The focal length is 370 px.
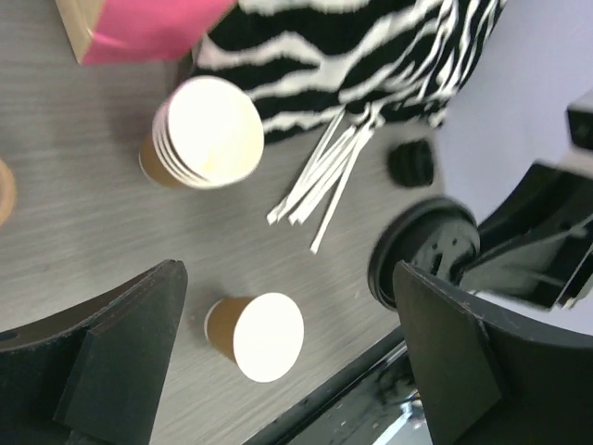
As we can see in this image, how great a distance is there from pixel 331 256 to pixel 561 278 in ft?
1.11

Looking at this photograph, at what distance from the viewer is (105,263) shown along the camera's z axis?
36.2 cm

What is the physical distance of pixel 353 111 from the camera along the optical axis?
0.59 metres

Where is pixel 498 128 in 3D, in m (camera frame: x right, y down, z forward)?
(0.418, -0.200, 0.752)

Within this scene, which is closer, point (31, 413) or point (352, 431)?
point (31, 413)

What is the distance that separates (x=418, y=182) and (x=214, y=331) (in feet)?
1.48

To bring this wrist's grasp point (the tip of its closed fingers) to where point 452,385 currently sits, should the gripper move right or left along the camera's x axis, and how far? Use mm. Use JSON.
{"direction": "right", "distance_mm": 44}

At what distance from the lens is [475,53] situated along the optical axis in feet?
2.05

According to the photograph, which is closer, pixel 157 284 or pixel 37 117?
pixel 157 284

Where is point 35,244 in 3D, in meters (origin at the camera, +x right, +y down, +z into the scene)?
(-0.238, 0.018, 0.327)

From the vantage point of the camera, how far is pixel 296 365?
1.666 ft

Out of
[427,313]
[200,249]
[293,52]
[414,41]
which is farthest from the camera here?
[414,41]

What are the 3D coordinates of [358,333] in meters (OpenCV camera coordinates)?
(0.099, 0.178, 0.595)

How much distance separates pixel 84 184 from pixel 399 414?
618 millimetres

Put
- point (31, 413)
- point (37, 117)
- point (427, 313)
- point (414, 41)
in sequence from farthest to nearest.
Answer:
point (414, 41)
point (37, 117)
point (427, 313)
point (31, 413)

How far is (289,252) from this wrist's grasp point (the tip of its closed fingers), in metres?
0.37

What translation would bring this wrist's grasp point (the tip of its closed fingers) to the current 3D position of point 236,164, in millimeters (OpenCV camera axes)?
(-50, -70, 169)

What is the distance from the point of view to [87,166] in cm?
35.8

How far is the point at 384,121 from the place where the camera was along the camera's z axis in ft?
2.20

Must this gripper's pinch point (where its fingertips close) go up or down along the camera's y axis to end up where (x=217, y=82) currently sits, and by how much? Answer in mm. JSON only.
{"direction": "up", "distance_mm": 139}

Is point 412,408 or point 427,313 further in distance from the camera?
point 412,408

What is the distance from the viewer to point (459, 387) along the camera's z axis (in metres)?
0.09

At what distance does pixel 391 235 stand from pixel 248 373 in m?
0.21

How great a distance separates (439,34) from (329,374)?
0.51 m

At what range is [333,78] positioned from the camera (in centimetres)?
43.9

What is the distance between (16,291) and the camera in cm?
31.5

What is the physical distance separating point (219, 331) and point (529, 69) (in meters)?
0.73
